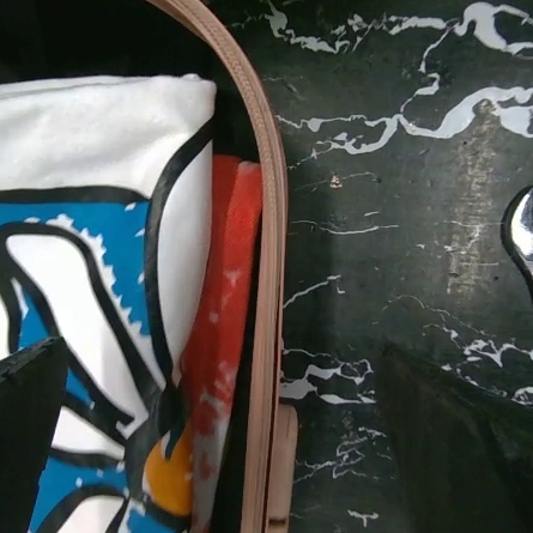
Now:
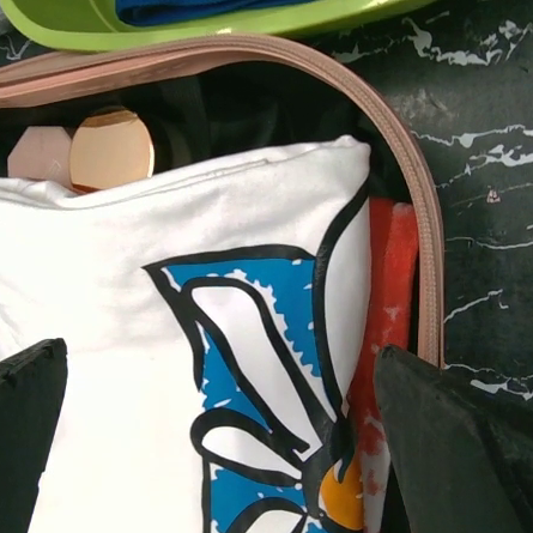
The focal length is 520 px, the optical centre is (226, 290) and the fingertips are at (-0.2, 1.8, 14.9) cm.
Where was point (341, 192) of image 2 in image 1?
[183, 126]
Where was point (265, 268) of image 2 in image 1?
[94, 215]
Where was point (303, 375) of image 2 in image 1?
[130, 336]
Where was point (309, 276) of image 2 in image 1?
[143, 221]
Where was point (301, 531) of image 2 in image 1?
[121, 519]
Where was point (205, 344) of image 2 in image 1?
[22, 307]
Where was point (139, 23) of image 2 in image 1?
out of view
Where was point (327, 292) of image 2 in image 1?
[161, 240]
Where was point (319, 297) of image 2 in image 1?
[151, 245]
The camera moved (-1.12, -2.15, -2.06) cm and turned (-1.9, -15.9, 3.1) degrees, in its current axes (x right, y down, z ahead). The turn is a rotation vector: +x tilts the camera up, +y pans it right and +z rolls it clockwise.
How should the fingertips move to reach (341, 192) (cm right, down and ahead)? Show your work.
Match in image 1: (183, 126)
Lens distortion: small
Without the rotation = (183, 126) rotated by (1.9, 15.9, -3.1) degrees = (319, 103)
Disparity in y = 103 − 192 = -89 px
Pixels from centre = 103 − 290 = -187 px
Depth = (focal length × move down − pixels from centre × move ahead) ÷ disparity = (520 × (-2.15) − (-187) × (-2.06)) ÷ (-89) = (-1118 − 385.22) ÷ (-89) = -1503.22 ÷ (-89) = 16.9 cm
Right of the camera = (x − centre x) × depth ÷ focal length = (341 − 226) × 16.9 ÷ 520 = 3.7 cm
Down from the camera = (y − centre y) × depth ÷ focal length = (192 − 290) × 16.9 ÷ 520 = -3.2 cm
From the fingertips = (right, down, depth) − fingertips = (3.7, -3.2, 16.9) − (-0.2, 1.8, 14.9) = (3.9, -5.0, 2.0) cm
Between the fingers? no
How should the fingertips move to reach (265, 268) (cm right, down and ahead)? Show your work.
Match in image 1: (94, 215)
Lens distortion: small
Without the rotation = (94, 215) rotated by (1.9, 15.9, -3.1) degrees = (237, 203)
Disparity in y = 203 − 268 = -65 px
Pixels from centre = 203 − 290 = -87 px
Depth = (focal length × move down − pixels from centre × move ahead) ÷ disparity = (520 × (-2.15) − (-87) × (-2.06)) ÷ (-65) = (-1118 − 179.22) ÷ (-65) = -1297.22 ÷ (-65) = 20.0 cm
Right of the camera = (x − centre x) × depth ÷ focal length = (265 − 226) × 20.0 ÷ 520 = 1.5 cm
Down from the camera = (y − centre y) × depth ÷ focal length = (268 − 290) × 20.0 ÷ 520 = -0.8 cm
From the fingertips = (right, down, depth) − fingertips = (1.5, -0.8, 20.0) − (-0.2, 1.8, 14.9) = (1.7, -2.6, 5.1) cm
Between the fingers? no
